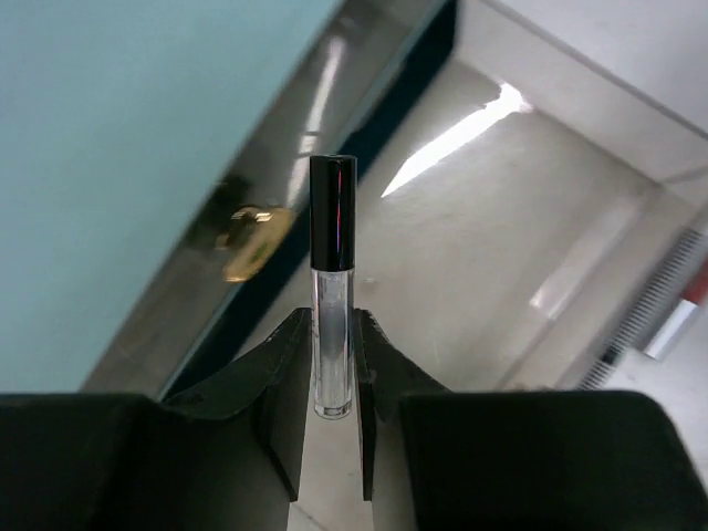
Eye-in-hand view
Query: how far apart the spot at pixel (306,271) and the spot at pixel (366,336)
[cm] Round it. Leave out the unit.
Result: 20
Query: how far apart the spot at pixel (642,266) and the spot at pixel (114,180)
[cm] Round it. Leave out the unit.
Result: 29
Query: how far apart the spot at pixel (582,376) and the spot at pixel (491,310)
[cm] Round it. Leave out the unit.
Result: 7
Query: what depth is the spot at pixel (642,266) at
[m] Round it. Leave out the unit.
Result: 0.27
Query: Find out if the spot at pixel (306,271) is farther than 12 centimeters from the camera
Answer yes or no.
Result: Yes.
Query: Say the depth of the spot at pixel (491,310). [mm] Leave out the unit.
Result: 285
